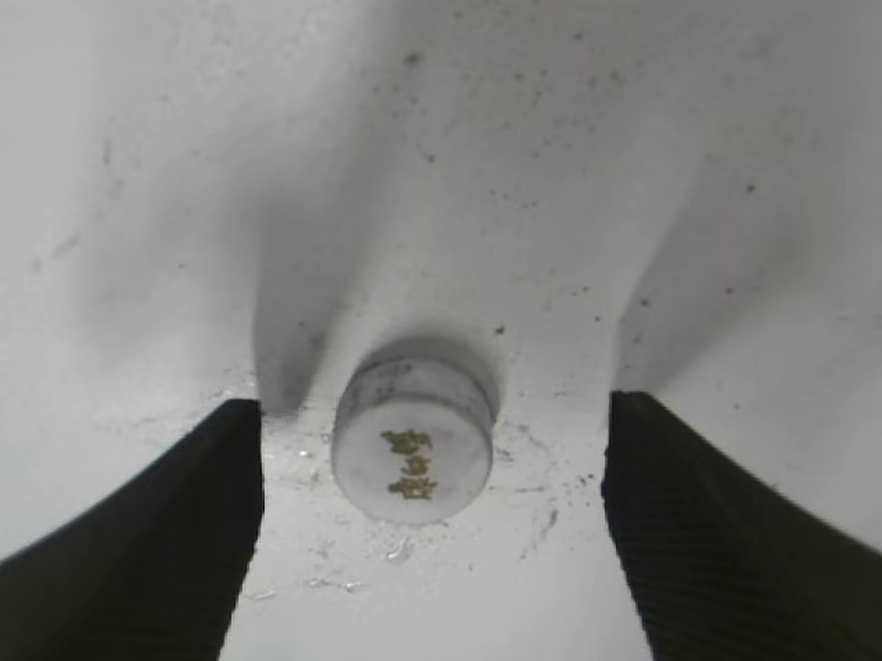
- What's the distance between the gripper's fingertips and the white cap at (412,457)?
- 0.7 centimetres
